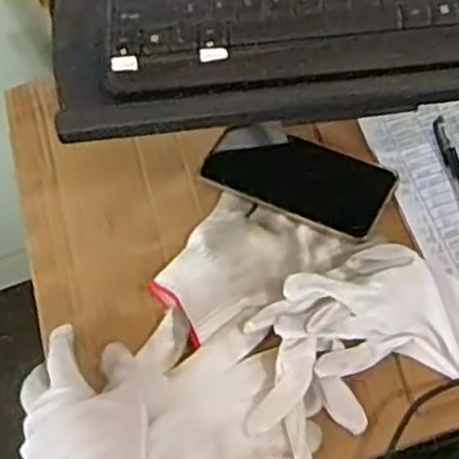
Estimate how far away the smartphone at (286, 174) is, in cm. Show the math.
Opposite edges: (215, 143), (381, 213)
Physical size parallel to the image plane ≈ 16.0 cm
Size in pixels = √((381 - 215)² + (213 - 143)²) = 180 px
Focal length ≈ 770 px
Distance from the camera = focal length × physical size / size in pixels = 770 × 16.0 / 180 = 68.4 cm
